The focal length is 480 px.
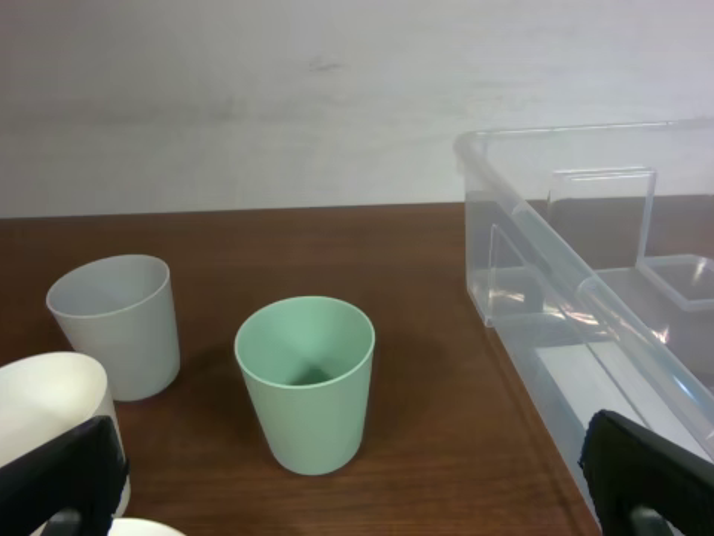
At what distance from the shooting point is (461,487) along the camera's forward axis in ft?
0.90

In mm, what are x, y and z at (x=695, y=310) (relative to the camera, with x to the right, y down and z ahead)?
(287, 36, 405)

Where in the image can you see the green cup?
(307,381)

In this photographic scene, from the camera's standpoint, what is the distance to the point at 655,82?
1.829 ft

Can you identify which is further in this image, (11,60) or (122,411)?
(11,60)

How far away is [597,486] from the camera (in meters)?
0.09

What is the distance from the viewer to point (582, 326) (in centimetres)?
21.2

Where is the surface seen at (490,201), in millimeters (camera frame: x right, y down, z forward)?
(90, -45, 326)

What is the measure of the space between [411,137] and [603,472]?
53.8 centimetres

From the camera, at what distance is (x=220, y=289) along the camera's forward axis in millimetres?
468

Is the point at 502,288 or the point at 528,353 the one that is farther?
the point at 502,288

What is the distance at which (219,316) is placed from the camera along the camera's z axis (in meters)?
0.43

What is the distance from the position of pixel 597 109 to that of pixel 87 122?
0.61m

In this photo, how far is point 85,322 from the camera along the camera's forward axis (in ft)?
0.94

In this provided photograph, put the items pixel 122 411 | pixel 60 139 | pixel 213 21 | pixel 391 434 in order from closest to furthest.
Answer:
pixel 391 434
pixel 122 411
pixel 213 21
pixel 60 139

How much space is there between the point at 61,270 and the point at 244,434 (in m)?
0.33

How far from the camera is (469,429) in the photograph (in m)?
0.31

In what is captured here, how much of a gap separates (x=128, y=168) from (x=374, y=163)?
12.20 inches
